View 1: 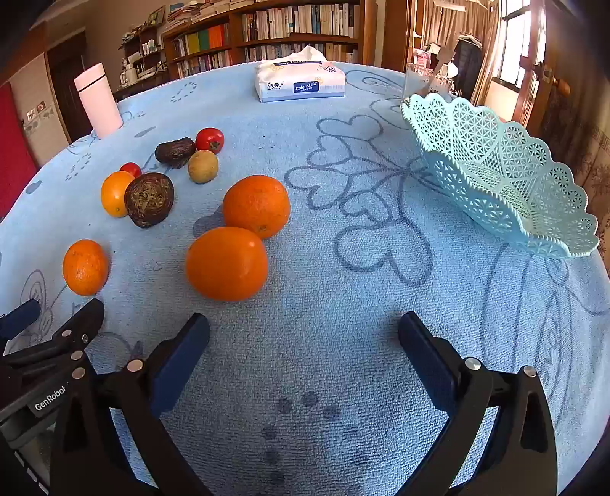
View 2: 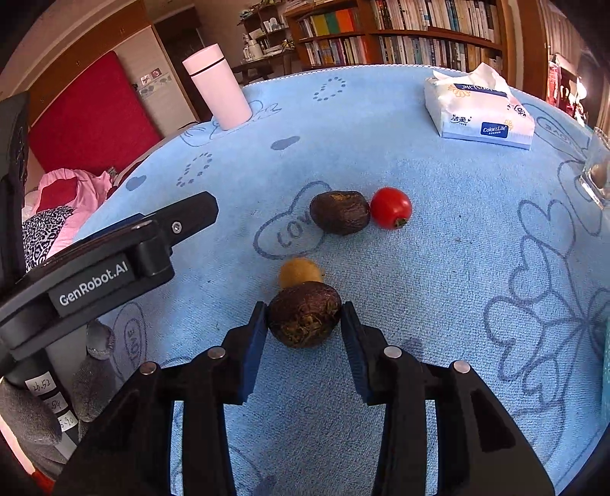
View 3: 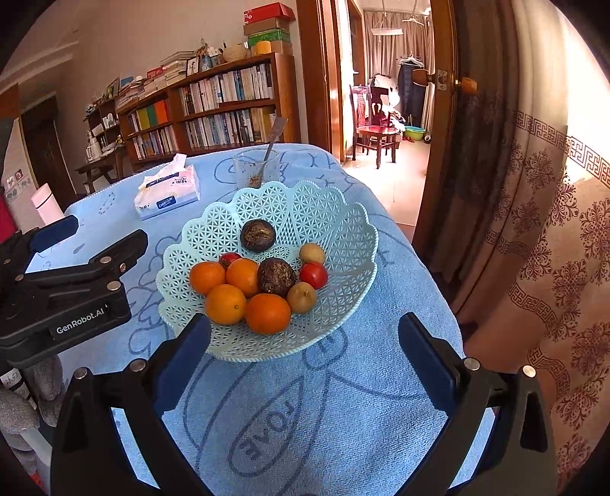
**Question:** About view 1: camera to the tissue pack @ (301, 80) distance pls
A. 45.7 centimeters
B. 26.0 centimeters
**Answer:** B

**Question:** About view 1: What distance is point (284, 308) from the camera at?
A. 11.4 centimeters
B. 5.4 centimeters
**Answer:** A

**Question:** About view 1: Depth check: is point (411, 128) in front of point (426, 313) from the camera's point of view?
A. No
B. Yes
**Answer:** A

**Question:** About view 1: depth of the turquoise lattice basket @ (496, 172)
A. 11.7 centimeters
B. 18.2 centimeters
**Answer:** B

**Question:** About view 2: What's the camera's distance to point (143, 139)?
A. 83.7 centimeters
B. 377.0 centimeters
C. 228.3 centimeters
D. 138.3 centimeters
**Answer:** C

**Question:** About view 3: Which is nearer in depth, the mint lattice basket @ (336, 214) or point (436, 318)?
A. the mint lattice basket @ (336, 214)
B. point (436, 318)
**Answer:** B

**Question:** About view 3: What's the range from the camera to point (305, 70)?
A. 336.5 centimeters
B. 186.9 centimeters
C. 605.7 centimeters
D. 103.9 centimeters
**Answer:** D

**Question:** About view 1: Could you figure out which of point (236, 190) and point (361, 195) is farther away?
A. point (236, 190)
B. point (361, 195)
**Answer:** B

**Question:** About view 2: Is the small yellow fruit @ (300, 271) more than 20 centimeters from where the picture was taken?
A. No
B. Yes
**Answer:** A

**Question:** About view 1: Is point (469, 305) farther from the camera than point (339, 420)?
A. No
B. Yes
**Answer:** B

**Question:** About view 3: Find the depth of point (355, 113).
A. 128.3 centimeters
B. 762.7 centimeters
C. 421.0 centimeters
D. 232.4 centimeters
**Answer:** D

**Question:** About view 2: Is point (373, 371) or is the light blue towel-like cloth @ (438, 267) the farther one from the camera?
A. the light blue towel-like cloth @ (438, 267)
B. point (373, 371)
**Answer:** A

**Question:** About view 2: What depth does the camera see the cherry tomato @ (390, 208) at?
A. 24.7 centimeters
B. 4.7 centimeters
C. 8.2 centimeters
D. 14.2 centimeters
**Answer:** D

